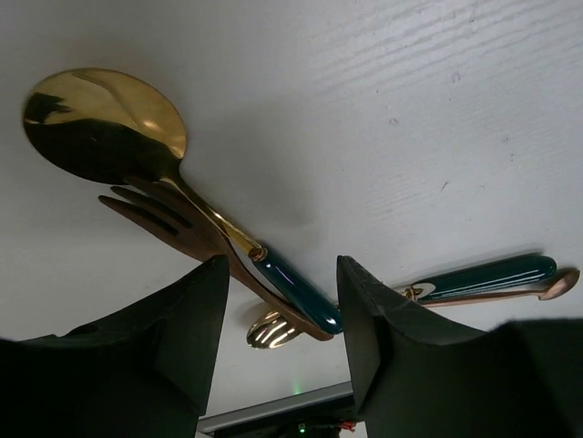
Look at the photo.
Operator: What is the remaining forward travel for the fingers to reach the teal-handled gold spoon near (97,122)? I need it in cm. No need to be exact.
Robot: 1 centimeter.
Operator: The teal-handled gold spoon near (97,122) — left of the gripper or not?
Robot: Yes.
